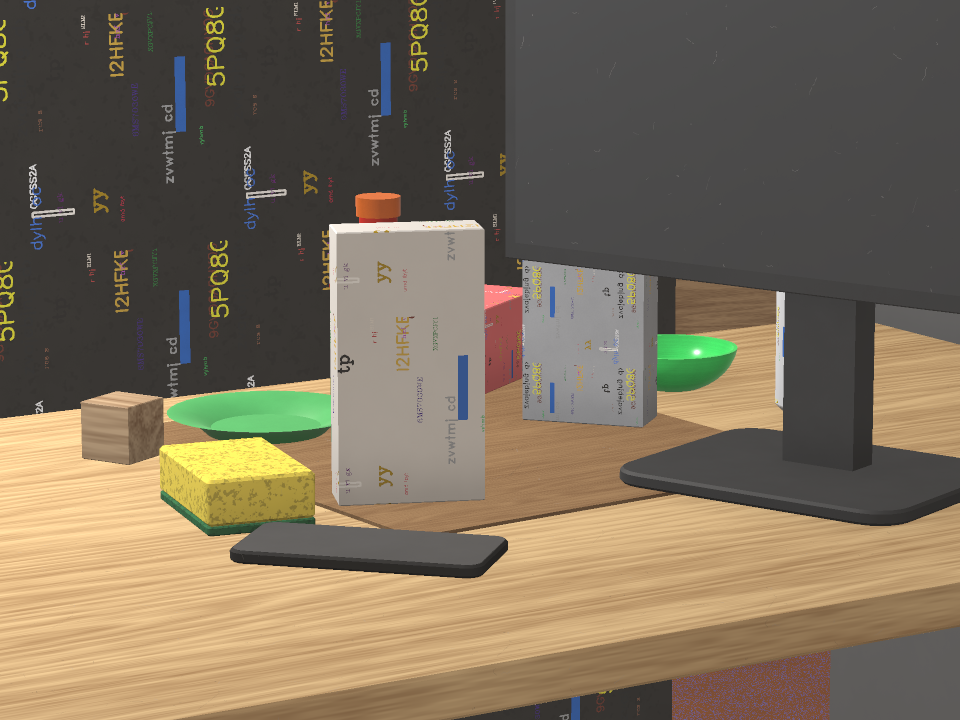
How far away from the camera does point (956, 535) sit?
7.214ft

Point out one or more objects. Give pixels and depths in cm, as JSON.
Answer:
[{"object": "box", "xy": [407, 362], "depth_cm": 225.6}, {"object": "cube", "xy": [122, 427], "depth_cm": 239.2}]

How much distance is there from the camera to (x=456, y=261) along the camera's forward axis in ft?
7.377

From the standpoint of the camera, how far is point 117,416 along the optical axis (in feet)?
7.849

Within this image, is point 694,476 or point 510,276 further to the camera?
point 510,276

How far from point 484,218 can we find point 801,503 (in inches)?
34.57

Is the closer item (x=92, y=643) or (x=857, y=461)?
(x=92, y=643)

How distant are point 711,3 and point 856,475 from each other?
32.7cm

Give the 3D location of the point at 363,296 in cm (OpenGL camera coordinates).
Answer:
(-7.5, 4.1, -224.3)

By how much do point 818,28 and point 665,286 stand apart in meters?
0.924

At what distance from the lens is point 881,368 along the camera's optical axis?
2717mm

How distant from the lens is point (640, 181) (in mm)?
2372

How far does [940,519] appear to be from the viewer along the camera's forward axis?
224.0cm

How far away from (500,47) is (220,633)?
3.799ft

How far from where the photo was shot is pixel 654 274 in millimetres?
2378

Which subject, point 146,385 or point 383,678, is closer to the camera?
point 383,678

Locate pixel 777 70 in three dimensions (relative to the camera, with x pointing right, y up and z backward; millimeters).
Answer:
(195, 190, -2292)

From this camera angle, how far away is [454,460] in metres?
2.274
